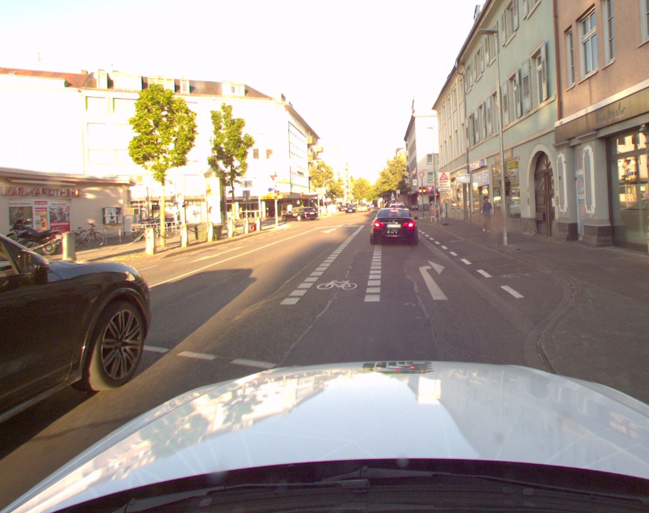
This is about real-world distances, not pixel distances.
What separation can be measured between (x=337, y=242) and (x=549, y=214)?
886 centimetres

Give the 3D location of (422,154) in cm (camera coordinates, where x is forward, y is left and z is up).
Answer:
(6892, -1648, 1682)

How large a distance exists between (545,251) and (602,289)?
4847 millimetres

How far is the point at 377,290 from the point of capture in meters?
7.84

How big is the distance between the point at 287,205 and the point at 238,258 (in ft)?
166

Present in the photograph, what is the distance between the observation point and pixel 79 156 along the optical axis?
2149 inches

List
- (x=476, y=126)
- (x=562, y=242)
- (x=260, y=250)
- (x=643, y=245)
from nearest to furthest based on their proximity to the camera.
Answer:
(x=643, y=245) < (x=562, y=242) < (x=260, y=250) < (x=476, y=126)

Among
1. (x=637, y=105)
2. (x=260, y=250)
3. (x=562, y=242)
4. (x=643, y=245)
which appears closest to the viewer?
(x=637, y=105)

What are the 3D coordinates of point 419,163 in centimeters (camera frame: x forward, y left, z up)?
(6920, -1603, 1550)

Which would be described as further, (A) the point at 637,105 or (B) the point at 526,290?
(A) the point at 637,105

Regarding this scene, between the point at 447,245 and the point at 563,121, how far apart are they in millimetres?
5891

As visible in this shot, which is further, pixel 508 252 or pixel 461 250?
pixel 461 250

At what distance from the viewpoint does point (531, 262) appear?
31.1 feet

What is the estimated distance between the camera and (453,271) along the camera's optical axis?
973 cm

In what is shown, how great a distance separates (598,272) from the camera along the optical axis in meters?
7.56

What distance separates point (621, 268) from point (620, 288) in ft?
6.85

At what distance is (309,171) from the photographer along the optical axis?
7016 cm

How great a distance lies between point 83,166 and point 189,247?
3902 centimetres

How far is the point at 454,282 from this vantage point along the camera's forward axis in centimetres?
840

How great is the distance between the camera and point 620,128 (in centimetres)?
938

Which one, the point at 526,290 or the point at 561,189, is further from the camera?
the point at 561,189

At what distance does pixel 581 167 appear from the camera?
1183 centimetres

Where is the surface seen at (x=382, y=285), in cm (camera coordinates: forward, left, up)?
(835, -115, -55)
